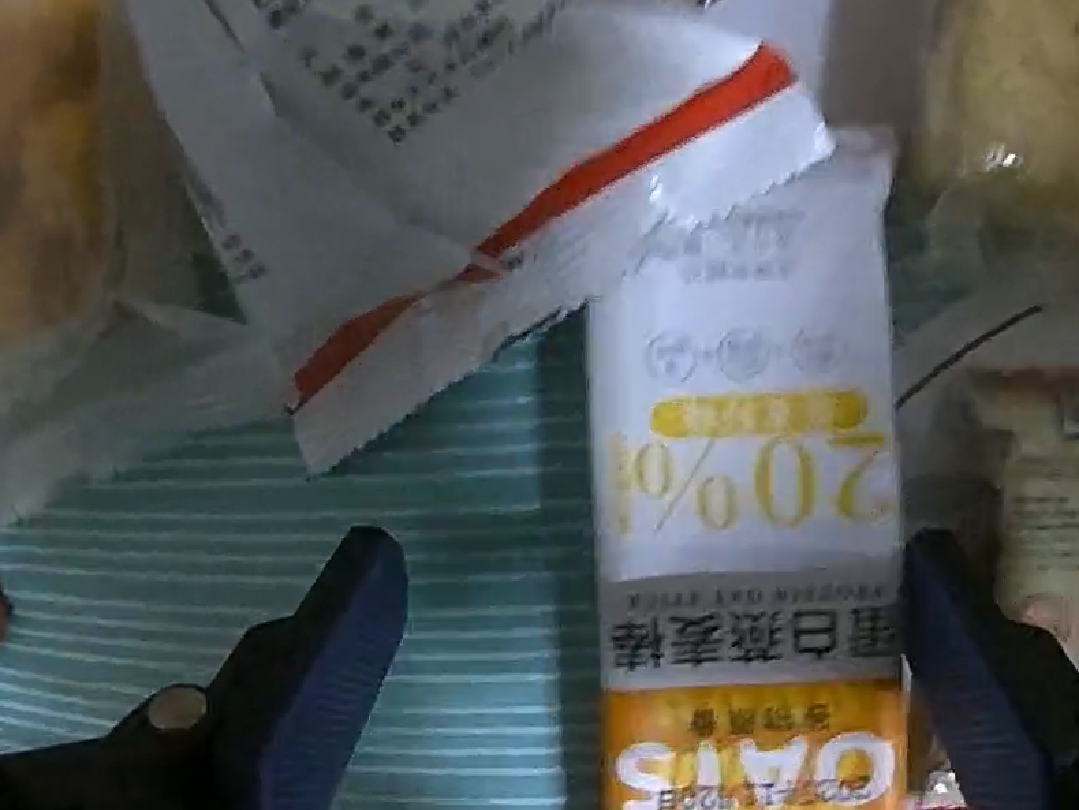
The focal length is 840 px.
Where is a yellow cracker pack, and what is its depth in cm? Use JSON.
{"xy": [753, 749], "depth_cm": 9.9}
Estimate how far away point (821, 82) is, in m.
0.133
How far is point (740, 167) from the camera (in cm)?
10.3
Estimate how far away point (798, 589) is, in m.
0.103
